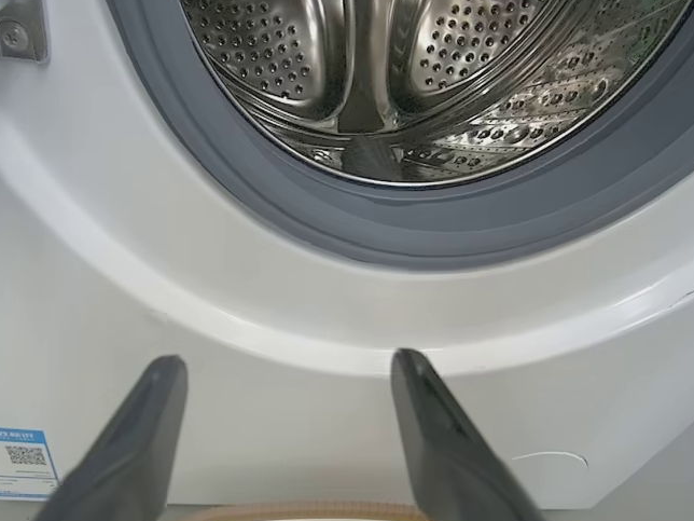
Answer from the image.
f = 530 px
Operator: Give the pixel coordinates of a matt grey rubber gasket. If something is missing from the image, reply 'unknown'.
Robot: column 435, row 228
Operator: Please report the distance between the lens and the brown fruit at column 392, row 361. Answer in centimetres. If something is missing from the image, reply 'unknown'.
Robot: unknown
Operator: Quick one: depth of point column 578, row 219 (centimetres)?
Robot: 32.0 cm.
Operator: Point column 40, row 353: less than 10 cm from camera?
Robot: No.
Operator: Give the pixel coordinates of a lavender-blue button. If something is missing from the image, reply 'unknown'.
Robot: unknown
